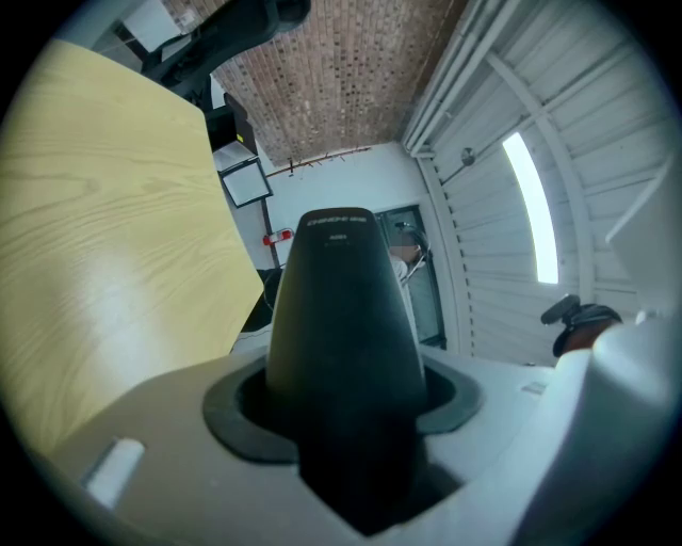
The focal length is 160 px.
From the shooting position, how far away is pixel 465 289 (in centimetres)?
219.8

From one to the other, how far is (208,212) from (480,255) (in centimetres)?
260.0

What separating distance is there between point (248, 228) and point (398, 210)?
7.595 feet

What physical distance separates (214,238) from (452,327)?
3.235 meters

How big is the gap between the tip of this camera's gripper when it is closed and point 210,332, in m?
0.292

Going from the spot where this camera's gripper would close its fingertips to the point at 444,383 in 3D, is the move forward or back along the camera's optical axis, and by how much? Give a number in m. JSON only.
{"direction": "back", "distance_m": 0.025}

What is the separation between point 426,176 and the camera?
2.177 meters

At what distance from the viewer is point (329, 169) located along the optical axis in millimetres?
2263

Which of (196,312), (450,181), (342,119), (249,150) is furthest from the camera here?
(450,181)

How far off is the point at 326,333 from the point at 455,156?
2.658 m

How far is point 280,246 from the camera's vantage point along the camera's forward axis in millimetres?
2282

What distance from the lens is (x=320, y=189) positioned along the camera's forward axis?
7.473 feet

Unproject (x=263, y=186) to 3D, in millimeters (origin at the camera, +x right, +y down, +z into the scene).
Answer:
(-793, -806, 1410)

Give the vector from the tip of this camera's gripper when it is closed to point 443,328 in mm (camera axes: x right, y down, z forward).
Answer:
(1901, 1130, 2552)

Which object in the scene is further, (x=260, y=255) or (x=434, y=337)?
(x=434, y=337)

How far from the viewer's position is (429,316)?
2.695m

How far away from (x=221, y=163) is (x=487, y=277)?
3.266 metres

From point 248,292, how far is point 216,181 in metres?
0.328

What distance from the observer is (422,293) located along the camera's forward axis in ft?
8.776

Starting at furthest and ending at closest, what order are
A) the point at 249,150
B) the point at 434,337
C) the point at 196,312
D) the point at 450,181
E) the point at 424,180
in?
the point at 434,337 > the point at 424,180 > the point at 450,181 > the point at 249,150 > the point at 196,312

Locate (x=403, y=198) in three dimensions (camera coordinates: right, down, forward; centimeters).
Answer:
(93.0, -105.8, 230.8)

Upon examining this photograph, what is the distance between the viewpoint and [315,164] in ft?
7.396

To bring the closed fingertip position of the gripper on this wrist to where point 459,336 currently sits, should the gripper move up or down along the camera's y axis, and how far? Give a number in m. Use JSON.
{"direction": "down", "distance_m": 1.107}

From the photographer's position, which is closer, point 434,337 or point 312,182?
point 312,182

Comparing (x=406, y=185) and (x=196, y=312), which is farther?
(x=406, y=185)

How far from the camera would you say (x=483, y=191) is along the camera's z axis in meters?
1.437

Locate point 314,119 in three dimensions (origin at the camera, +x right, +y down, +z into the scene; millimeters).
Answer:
(-341, -1759, 1511)
